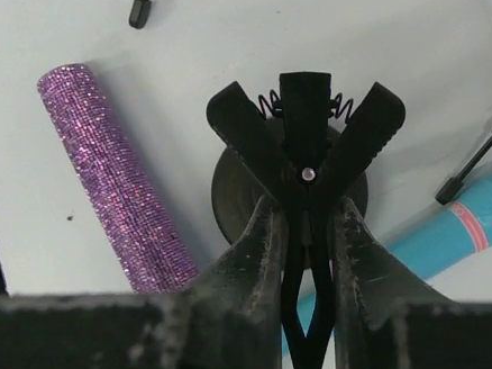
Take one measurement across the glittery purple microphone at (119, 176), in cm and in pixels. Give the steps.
Physical size ≈ 3.7 cm
Edges: (86, 194), (140, 166)
Apparent size = √((140 - 86)² + (194 - 166)²) = 61 px
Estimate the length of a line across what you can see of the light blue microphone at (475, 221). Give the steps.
Physical size ≈ 3.8 cm
Edges: (458, 198), (491, 244)
Apparent size = √((491 - 458)² + (244 - 198)²) = 57 px
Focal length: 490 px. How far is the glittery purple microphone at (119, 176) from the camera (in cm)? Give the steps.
Depth = focal length · physical size / apparent size = 490 · 3.7 / 61 = 29.7 cm
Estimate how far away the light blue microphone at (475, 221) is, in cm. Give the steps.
Depth = focal length · physical size / apparent size = 490 · 3.8 / 57 = 32.7 cm
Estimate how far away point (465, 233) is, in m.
0.32
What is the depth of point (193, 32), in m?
0.36
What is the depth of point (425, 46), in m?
0.37
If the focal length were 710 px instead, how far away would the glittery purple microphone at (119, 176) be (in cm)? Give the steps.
Depth = focal length · physical size / apparent size = 710 · 3.7 / 61 = 43.1 cm
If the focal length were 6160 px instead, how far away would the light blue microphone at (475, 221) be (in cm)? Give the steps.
Depth = focal length · physical size / apparent size = 6160 · 3.8 / 57 = 410.7 cm
